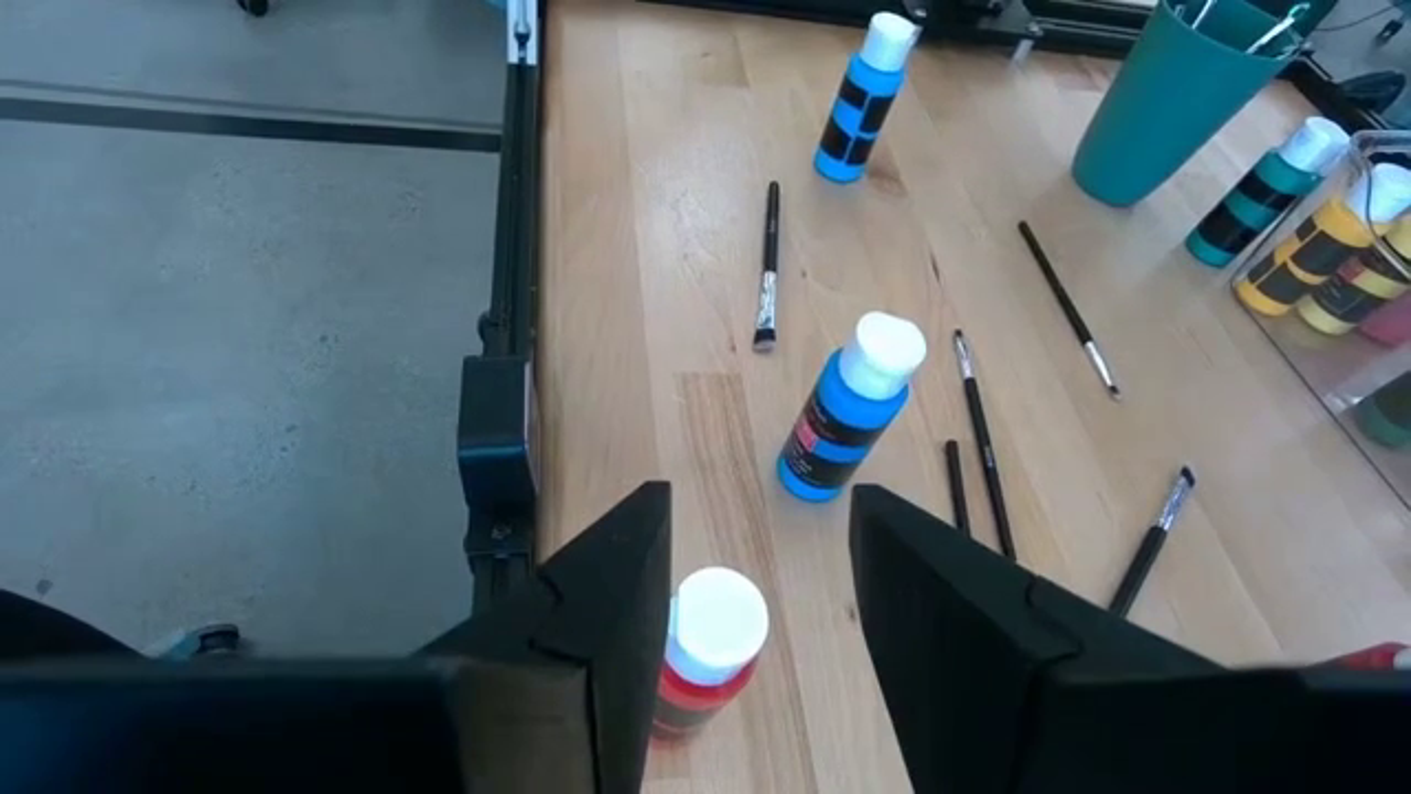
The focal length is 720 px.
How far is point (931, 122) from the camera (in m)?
0.54
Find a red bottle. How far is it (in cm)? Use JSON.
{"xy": [717, 629], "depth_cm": 18.6}
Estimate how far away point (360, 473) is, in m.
1.14
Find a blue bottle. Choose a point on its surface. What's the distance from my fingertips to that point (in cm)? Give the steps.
Where the fingertips would meet: at (772, 514), depth ≈ 10.9 cm
Blue bottle: at (854, 404), depth ≈ 27.4 cm
Ahead = object depth - fingertip depth = 27.4 - 10.9 = 16.5 cm
Right of the fingertips ≈ 4.7 cm
Down from the fingertips ≈ -1.4 cm
Total distance = sqrt(ahead^2 + right^2 + down^2) = sqrt(16.5^2 + 4.7^2 + (-1.4)^2) = 17.2 cm
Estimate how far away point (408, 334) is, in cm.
130.7
